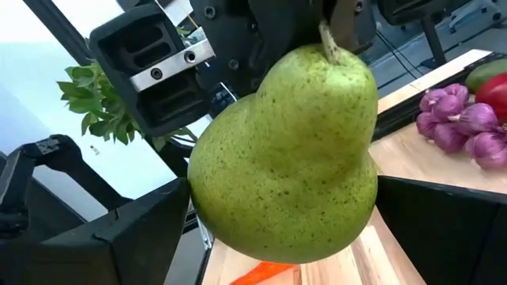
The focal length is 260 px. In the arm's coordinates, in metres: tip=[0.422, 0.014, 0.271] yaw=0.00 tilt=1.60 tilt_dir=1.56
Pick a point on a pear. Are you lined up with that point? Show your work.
Pear: pixel (289, 158)
Where the gripper would land if it went straight down: (283, 185)
Gap right in the picture ~ 0.010 m
Gap up in the picture ~ -0.022 m (as if seen from straight overhead; perspective puts the point's pixel above the landing spot)
Picture right, in the arm's axes = (cos(yaw), sin(yaw)) = (cos(0.00), sin(0.00)) = (1.000, 0.000)
Picture up, in the arm's axes = (-sin(yaw), cos(yaw)) = (0.000, 1.000)
Move = gap right * picture right + gap up * picture up = 0.010 * (1.000, 0.000) + (-0.022) * (0.000, 1.000) = (0.010, -0.022) m
Goal = tip + move = (0.422, 0.014) + (0.010, -0.022) = (0.432, -0.008) m
Distance to move = sqrt(0.010**2 + (-0.022)**2) = 0.024 m
Lined up (within 0.02 m)? 0.024 >= 0.02, so no
